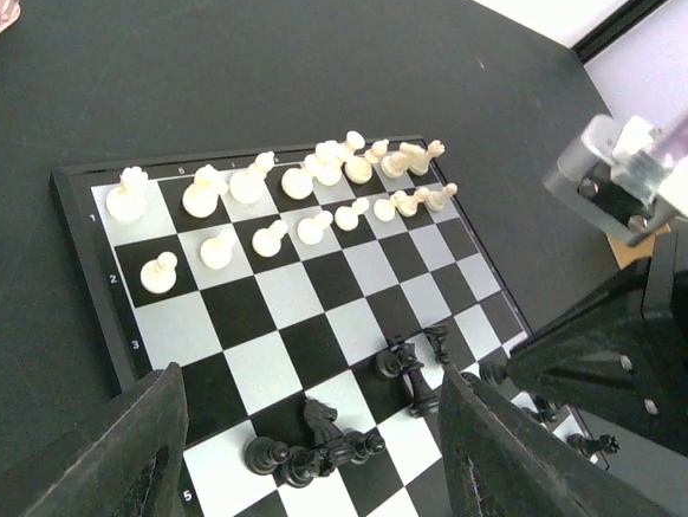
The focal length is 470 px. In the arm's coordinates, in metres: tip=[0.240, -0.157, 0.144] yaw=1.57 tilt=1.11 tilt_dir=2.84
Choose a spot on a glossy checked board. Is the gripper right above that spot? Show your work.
Glossy checked board: pixel (264, 334)
Where the gripper would land: (150, 465)
Gap right in the image ≈ 0.041 m
Gap up in the image ≈ 0.061 m
Image right, in the arm's axes = (cos(yaw), sin(yaw)) = (cos(1.57), sin(1.57)) = (0.001, 1.000)
Image up, in the arm's axes = (-sin(yaw), cos(yaw)) = (-1.000, 0.001)
Move = gap right * image right + gap up * image up = 0.041 * (0.001, 1.000) + 0.061 * (-1.000, 0.001) = (-0.061, 0.041) m
Target = tip + move = (0.240, -0.157) + (-0.061, 0.041) = (0.179, -0.116) m
Length of the move = sqrt((-0.061)^2 + 0.041^2) = 0.073 m
Lined up (within 0.02 m)? 0.073 >= 0.02, so no
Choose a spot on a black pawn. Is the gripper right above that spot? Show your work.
Black pawn: pixel (369, 445)
Where the gripper would land: (150, 465)
Gap right in the image ≈ 0.092 m
Gap up in the image ≈ 0.012 m
Image right, in the arm's axes = (cos(yaw), sin(yaw)) = (cos(1.57), sin(1.57)) = (0.001, 1.000)
Image up, in the arm's axes = (-sin(yaw), cos(yaw)) = (-1.000, 0.001)
Move = gap right * image right + gap up * image up = 0.092 * (0.001, 1.000) + 0.012 * (-1.000, 0.001) = (-0.012, 0.092) m
Target = tip + move = (0.240, -0.157) + (-0.012, 0.092) = (0.228, -0.065) m
Length of the move = sqrt((-0.012)^2 + 0.092^2) = 0.093 m
Lined up (within 0.02 m)? 0.093 >= 0.02, so no
